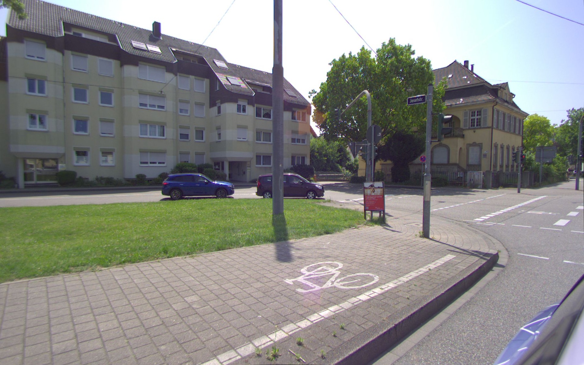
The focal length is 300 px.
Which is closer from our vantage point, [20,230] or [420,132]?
[20,230]

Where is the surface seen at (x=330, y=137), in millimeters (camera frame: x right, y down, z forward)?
(4200, -3957, 30052)

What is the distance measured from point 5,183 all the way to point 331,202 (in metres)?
26.1

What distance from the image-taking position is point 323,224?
7.62 m

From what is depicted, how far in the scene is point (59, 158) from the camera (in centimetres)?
2633

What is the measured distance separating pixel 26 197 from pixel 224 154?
1656 centimetres

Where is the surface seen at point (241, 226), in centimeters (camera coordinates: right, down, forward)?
(-121, 119, 785)

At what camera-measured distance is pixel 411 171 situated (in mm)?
31399

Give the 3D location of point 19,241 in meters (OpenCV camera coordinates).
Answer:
(-5.67, 1.27, 6.38)

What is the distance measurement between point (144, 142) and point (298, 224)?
86.4ft

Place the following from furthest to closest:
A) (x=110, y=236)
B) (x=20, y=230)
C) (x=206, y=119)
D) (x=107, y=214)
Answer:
(x=206, y=119) > (x=107, y=214) > (x=20, y=230) > (x=110, y=236)

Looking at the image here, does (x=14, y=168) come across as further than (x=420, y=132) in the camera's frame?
No

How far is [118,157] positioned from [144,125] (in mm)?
3829

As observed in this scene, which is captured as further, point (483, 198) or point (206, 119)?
point (206, 119)

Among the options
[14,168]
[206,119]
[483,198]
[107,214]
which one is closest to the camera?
[107,214]

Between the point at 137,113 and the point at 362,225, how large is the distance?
1084 inches

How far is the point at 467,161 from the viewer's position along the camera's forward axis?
34210mm

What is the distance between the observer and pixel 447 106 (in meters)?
30.6

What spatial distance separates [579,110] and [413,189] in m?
64.3

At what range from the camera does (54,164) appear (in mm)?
30521

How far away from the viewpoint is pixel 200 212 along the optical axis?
11.4 m

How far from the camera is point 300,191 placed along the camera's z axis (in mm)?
19014

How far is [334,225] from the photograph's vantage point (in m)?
7.51
